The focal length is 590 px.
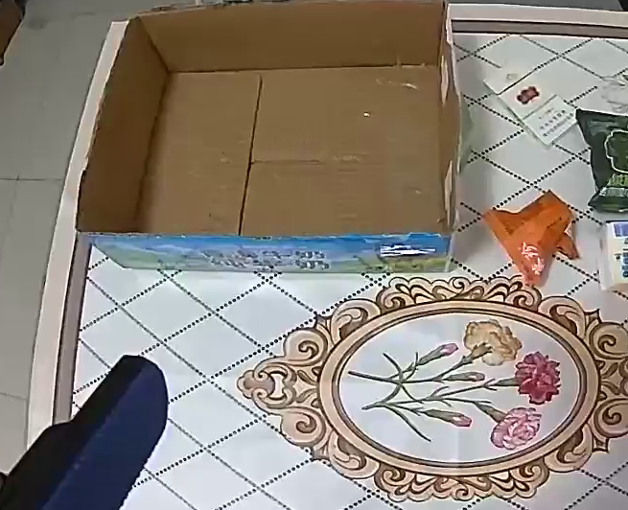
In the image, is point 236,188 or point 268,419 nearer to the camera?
point 268,419

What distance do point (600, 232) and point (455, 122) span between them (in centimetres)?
20.1

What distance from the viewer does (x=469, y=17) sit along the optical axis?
653 millimetres

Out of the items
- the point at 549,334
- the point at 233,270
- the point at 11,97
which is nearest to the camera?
the point at 549,334

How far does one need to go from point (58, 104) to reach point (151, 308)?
1.309m

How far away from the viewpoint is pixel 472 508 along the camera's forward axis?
493mm

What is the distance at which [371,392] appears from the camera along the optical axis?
0.542 m

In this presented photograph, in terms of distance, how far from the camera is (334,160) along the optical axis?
612 mm

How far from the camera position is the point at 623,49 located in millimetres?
612

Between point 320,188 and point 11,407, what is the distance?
1213 mm

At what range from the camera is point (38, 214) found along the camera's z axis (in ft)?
5.017

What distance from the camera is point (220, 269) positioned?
586 mm

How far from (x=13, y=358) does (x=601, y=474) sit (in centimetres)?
141.4

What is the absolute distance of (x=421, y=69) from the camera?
63.1cm

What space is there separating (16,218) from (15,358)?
39.6cm

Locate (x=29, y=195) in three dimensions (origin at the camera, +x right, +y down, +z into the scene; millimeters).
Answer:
(-828, -149, 1555)

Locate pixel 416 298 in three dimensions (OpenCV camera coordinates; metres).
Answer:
(0.098, 0.043, 0.563)

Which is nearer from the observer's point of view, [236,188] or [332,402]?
[332,402]

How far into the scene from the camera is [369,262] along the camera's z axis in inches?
20.98

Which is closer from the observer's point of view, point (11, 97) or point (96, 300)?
point (96, 300)

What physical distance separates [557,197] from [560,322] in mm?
124

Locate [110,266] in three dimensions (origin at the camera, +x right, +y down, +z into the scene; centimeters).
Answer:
(-22.4, 1.7, 62.1)

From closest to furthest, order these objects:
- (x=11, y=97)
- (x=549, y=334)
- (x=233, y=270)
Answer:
(x=549, y=334)
(x=233, y=270)
(x=11, y=97)
